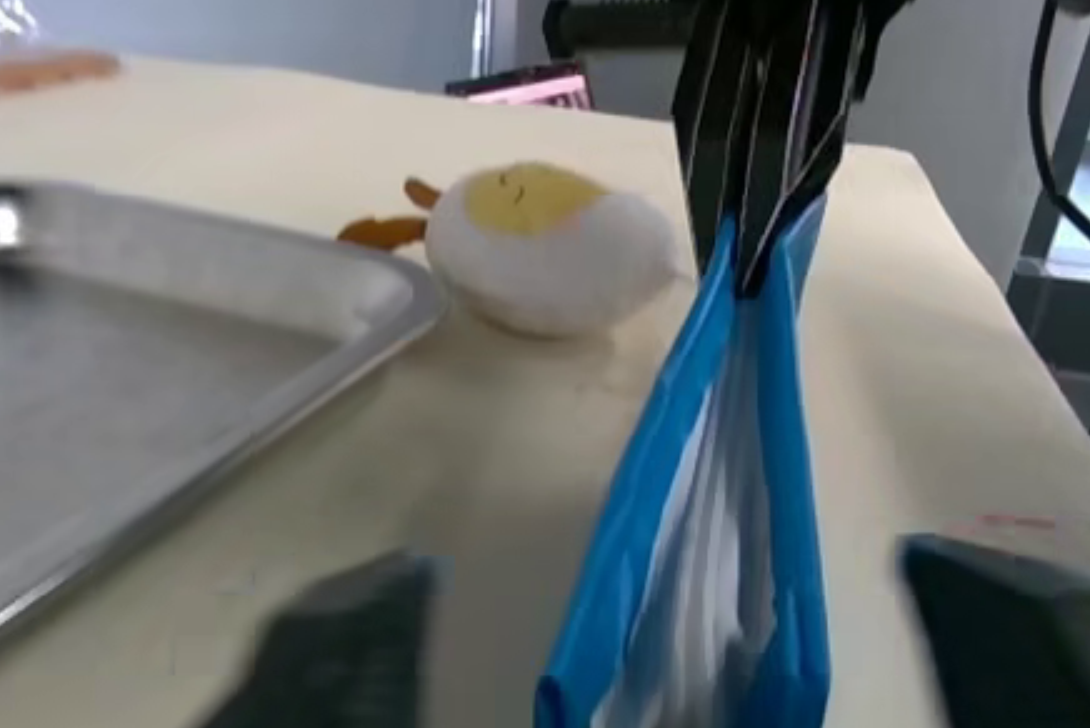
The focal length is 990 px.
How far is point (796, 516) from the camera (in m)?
0.100
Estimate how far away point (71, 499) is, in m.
0.234
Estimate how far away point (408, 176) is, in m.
0.491
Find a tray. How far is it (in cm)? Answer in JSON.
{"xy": [21, 374], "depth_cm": 29.1}
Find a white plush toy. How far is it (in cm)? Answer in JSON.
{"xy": [556, 256], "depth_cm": 31.0}
